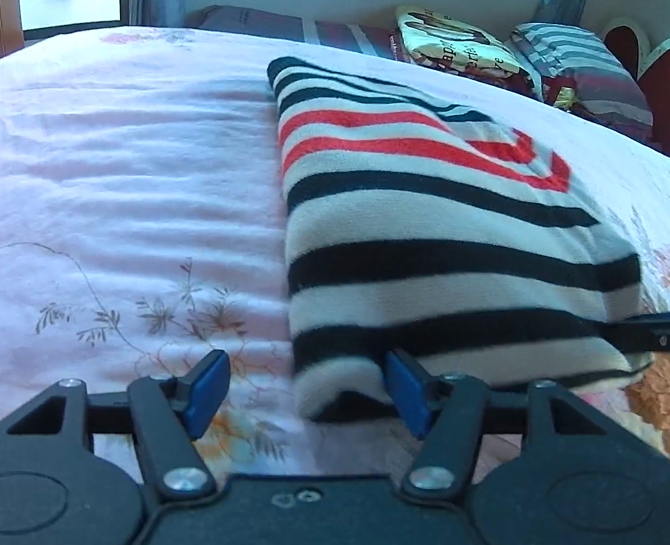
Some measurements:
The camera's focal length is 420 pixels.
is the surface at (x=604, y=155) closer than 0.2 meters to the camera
No.
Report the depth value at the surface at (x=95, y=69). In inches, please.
Around 13.4 inches.
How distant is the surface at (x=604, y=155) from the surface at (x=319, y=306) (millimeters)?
Around 508 millimeters.
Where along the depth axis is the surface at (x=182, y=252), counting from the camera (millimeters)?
Around 212 millimeters.
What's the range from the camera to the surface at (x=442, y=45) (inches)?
Around 47.4 inches.
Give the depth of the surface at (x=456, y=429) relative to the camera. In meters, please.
Around 0.079 meters.
